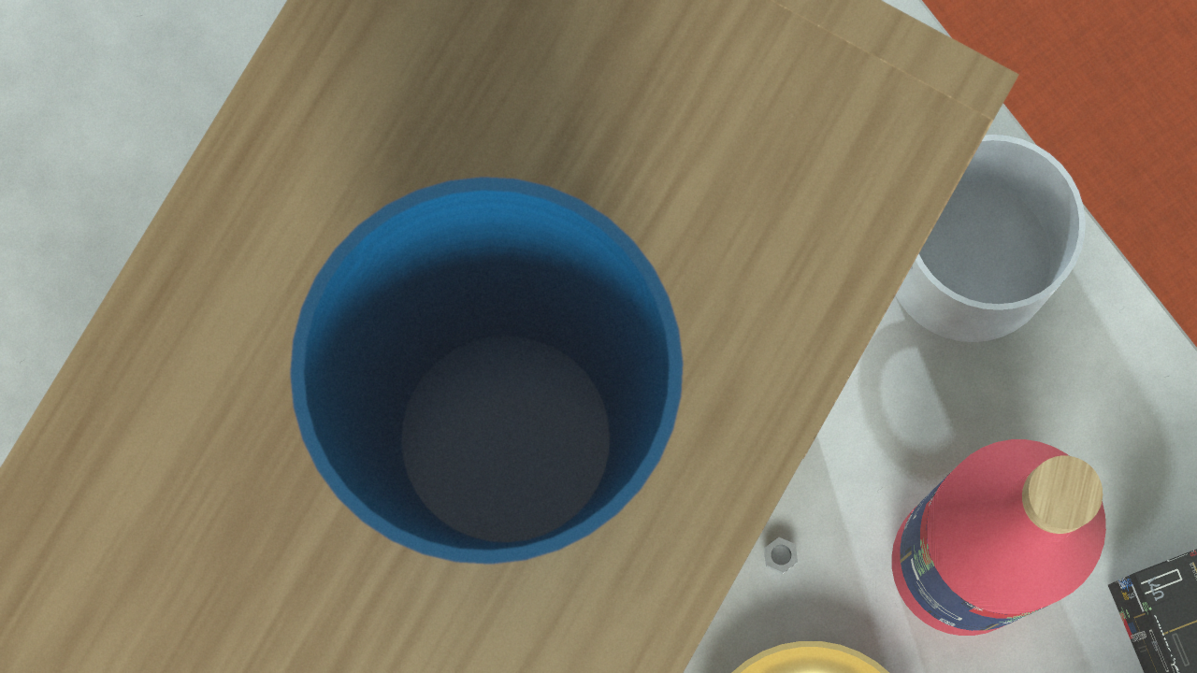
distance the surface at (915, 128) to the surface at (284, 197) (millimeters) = 168
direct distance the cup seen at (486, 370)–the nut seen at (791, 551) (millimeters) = 684
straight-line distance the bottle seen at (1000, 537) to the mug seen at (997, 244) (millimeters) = 289
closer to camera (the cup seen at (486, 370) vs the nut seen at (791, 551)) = cup
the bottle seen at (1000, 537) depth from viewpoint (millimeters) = 1122
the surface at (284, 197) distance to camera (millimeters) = 690
